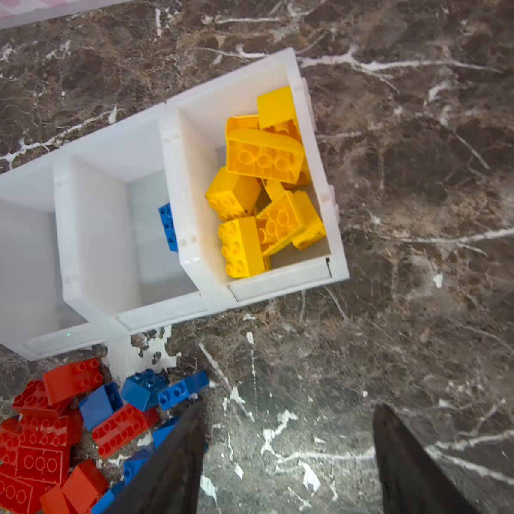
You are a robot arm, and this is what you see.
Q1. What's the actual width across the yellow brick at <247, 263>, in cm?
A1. I'd estimate 3.4 cm.

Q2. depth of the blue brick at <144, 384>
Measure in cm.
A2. I'd say 29.2 cm.

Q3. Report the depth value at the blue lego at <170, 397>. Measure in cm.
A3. I'd say 27.1 cm.

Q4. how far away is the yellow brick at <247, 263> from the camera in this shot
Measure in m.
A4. Roughly 0.250 m.

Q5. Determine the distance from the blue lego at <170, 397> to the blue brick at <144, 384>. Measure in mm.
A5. I'd say 40 mm.

